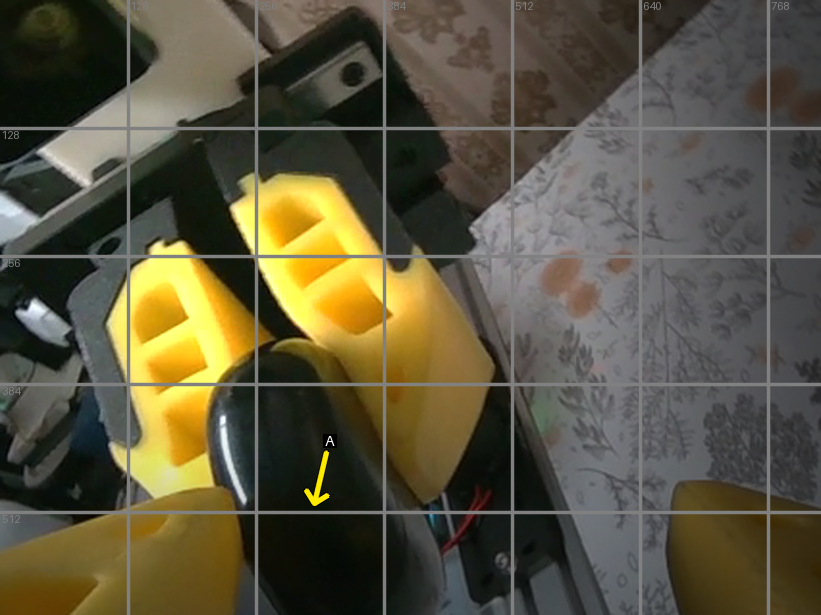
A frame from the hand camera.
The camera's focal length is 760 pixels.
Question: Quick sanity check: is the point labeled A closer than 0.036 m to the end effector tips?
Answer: Yes

